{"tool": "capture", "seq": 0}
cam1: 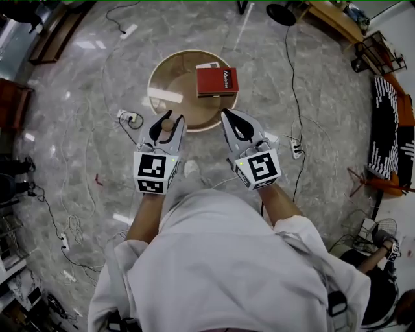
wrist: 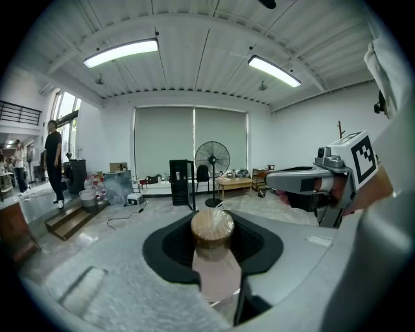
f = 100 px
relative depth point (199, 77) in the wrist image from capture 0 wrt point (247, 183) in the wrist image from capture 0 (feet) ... -2.1
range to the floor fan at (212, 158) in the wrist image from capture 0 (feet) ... 6.5
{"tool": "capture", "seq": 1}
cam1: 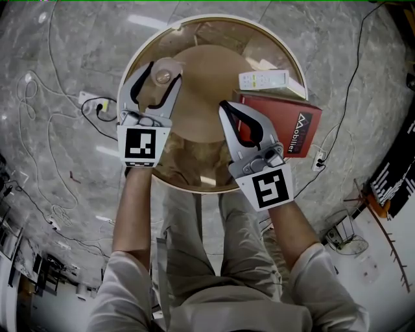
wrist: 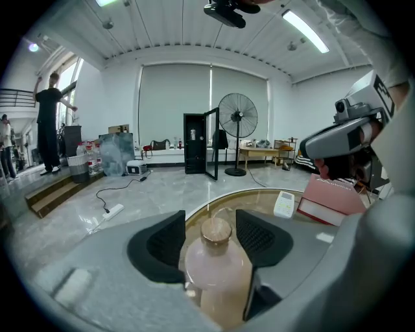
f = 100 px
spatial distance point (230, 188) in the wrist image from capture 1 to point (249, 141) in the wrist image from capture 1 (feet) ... 5.7
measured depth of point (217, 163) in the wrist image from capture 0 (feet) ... 6.8
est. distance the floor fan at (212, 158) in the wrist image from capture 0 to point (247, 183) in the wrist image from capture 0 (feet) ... 3.7
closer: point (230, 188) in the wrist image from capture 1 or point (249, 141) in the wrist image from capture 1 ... point (230, 188) in the wrist image from capture 1
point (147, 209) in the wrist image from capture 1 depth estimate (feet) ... 2.6
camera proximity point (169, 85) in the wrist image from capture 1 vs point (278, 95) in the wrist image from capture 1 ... point (169, 85) in the wrist image from capture 1
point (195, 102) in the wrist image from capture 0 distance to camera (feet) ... 7.9
